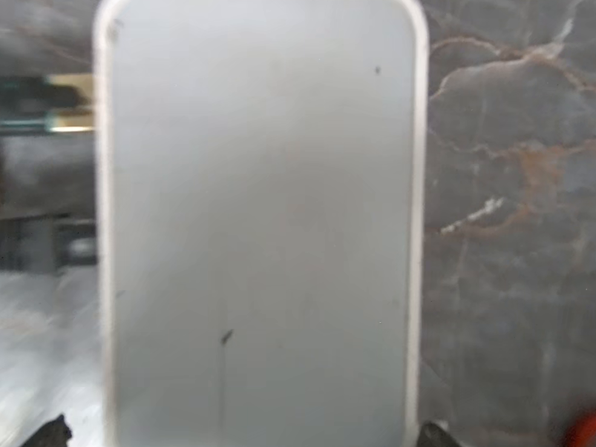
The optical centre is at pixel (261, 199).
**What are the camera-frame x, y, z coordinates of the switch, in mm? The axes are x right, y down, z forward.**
(4, 3, 88)

